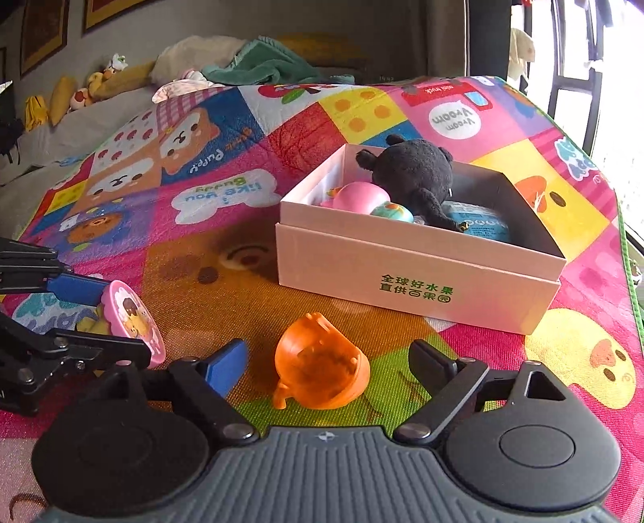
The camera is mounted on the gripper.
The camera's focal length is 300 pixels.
<question>What's the depth of the point at (414, 50) in this frame? Answer in meters.</question>
<answer>0.674</answer>
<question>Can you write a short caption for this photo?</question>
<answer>A black robot gripper reaches toward an orange toy on a colourful cartoon mat, with a box of toys behind it.</answer>
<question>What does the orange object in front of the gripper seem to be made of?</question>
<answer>It seems to be made of shiny plastic.</answer>
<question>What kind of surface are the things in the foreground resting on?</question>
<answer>They are on a brightly coloured mat printed with patches of cartoon animal faces.</answer>
<question>Say whether the black plush at (414, 172) sits closer to the lens than the green towel at (262, 64) does.</question>
<answer>yep</answer>
